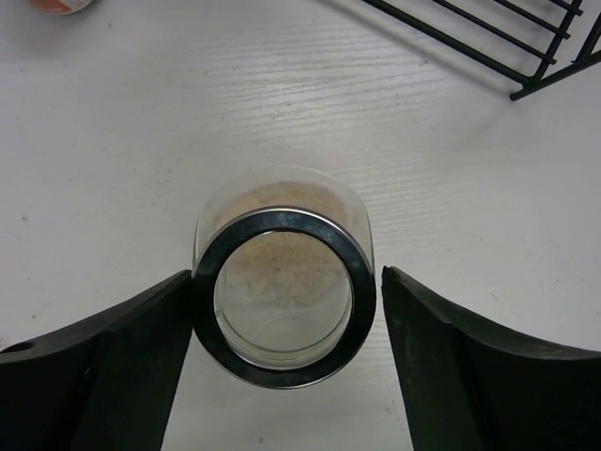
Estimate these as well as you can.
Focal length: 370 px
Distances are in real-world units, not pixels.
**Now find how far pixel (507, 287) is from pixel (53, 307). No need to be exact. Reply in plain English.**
It comes to 30 cm.

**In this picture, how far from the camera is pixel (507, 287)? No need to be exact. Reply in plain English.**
Close to 25 cm.

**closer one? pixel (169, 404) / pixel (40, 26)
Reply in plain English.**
The nearer one is pixel (169, 404).

